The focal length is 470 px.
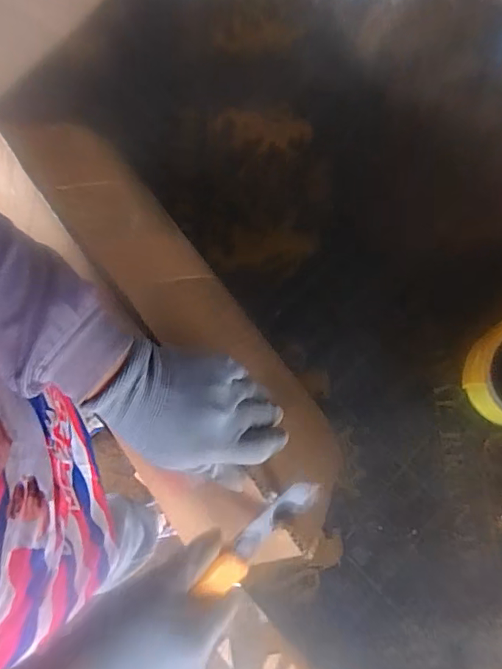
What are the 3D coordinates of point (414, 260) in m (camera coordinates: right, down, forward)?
(0.197, -0.103, 0.560)

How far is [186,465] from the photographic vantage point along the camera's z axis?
357mm

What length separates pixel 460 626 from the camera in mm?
526

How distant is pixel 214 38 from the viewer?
2.252 ft

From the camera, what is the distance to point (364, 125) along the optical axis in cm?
62.8

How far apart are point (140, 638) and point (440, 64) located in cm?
77.0

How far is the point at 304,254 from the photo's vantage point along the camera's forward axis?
23.20 inches

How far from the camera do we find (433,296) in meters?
0.56

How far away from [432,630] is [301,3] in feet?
2.76

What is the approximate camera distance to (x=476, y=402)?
0.54m

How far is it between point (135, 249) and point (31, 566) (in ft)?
1.12

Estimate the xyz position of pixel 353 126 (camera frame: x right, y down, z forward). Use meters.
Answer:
(0.147, -0.311, 0.627)

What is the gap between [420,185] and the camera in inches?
24.71

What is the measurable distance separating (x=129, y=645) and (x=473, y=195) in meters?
0.61

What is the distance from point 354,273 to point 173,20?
1.700 feet

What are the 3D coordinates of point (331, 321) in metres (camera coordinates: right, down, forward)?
(0.100, -0.032, 0.595)

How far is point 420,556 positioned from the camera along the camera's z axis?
542mm
